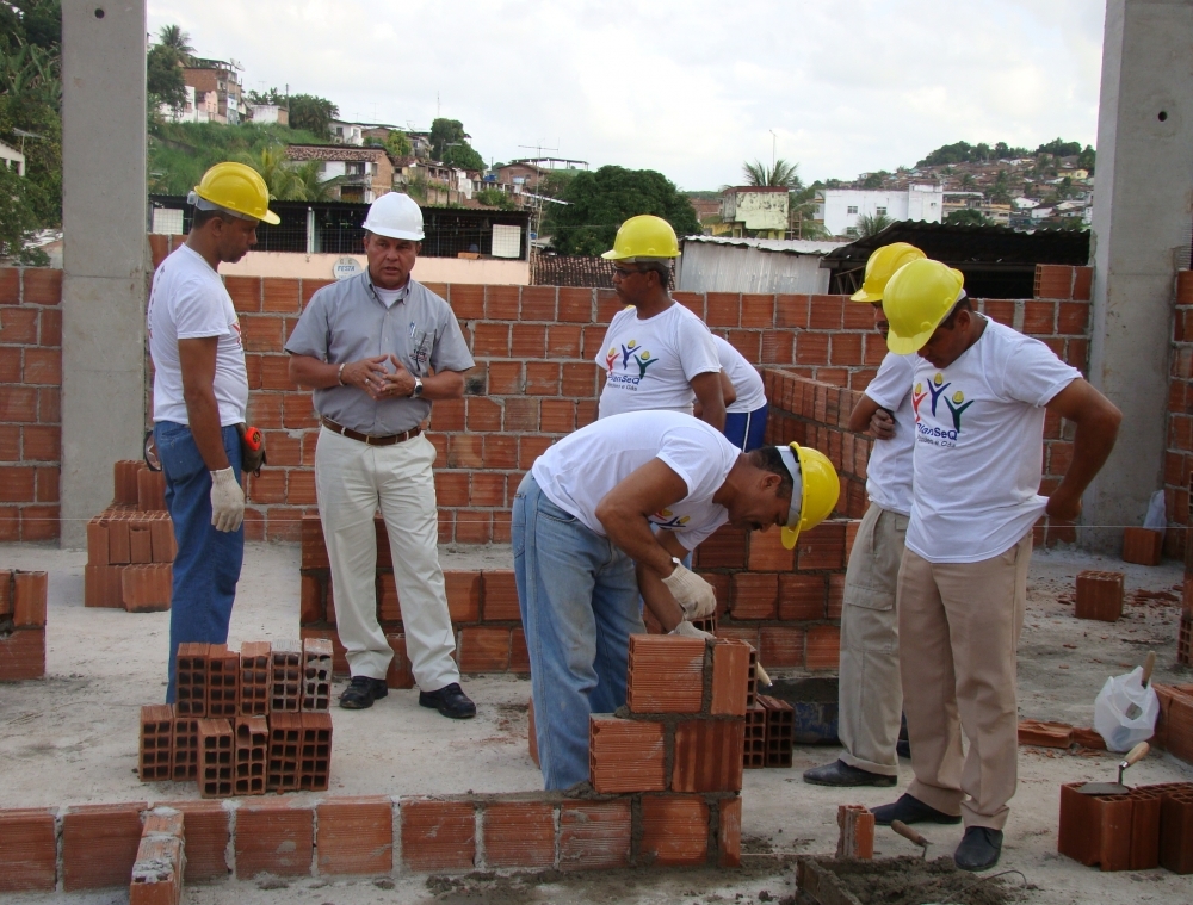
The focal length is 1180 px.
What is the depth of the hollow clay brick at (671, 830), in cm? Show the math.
Edge pixels: (675, 796), (675, 864)
True size ≈ 19.6 cm
Size in pixels = 864 - 796 = 68 px
Distance = focal length * true size / size in pixels = 1180 * 19.6 / 68 = 340.1 cm
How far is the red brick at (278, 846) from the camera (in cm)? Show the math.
Edge pixels: (234, 840), (313, 840)
True size ≈ 21.3 cm
Size in pixels = 313 - 234 = 79 px
Distance = focal length * true size / size in pixels = 1180 * 21.3 / 79 = 318.2 cm
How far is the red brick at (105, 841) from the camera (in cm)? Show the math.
Edge pixels: (105, 804), (105, 886)
True size ≈ 22.0 cm
Size in pixels = 886 - 804 = 82 px
Distance = focal length * true size / size in pixels = 1180 * 22.0 / 82 = 316.6 cm
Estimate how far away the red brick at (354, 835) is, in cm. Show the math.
Edge pixels: (354, 797), (354, 874)
True size ≈ 21.2 cm
Size in pixels = 874 - 797 = 77 px
Distance = focal length * true size / size in pixels = 1180 * 21.2 / 77 = 324.9 cm
